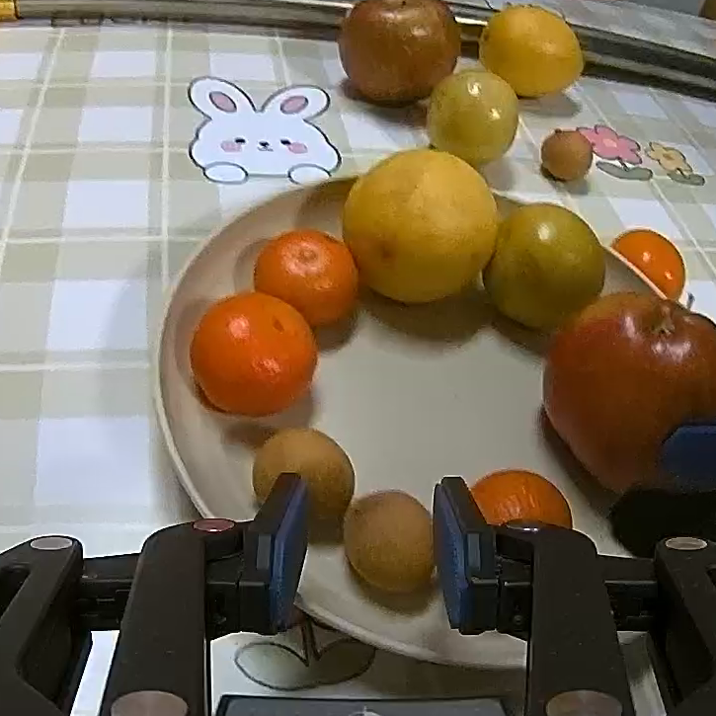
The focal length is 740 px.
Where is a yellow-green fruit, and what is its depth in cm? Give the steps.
Location: (547, 267)
Opposite edges: (528, 326), (568, 211)
Size in the image = √((568 - 528)² + (326 - 211)²) = 122 px
True size ≈ 4.5 cm
Depth = focal length · true size / size in the image = 740 · 4.5 / 122 = 27.3 cm
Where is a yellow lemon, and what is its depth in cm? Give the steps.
Location: (421, 222)
Opposite edges: (354, 255), (492, 195)
Size in the image = √((492 - 354)² + (255 - 195)²) = 150 px
True size ≈ 5.3 cm
Depth = focal length · true size / size in the image = 740 · 5.3 / 150 = 26.1 cm
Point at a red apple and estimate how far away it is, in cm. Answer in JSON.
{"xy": [640, 364], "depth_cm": 21.0}
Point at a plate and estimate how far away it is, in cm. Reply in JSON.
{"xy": [421, 391], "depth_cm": 25.3}
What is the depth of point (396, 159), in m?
0.256
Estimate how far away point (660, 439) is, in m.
0.207
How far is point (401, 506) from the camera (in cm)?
19.0
